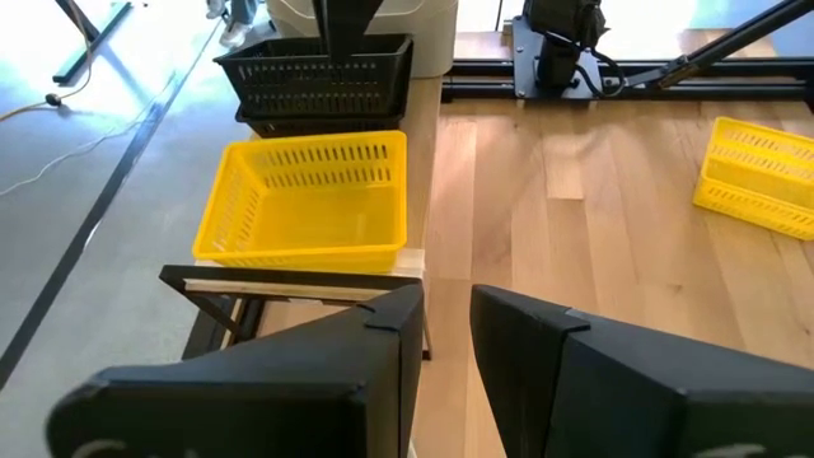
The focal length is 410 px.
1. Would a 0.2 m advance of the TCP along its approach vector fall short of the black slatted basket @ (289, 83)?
Yes.
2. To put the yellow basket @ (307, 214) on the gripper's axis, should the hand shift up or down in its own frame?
For pointing at the yellow basket @ (307, 214), the required vertical shift in the tool frame is down.
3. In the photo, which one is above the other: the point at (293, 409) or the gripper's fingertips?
The gripper's fingertips appear above the point at (293, 409) in the photo.
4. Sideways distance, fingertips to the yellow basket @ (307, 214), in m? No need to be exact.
Estimate: 0.11 m left.
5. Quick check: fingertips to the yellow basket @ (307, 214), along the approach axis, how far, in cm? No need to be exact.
It's 27 cm.
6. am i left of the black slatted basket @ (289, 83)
No.
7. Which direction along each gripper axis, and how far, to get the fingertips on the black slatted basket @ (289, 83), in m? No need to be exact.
It's 0.12 m left, 0.05 m up and 0.31 m forward in the gripper's frame.
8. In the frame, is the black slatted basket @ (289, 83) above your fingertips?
Yes.
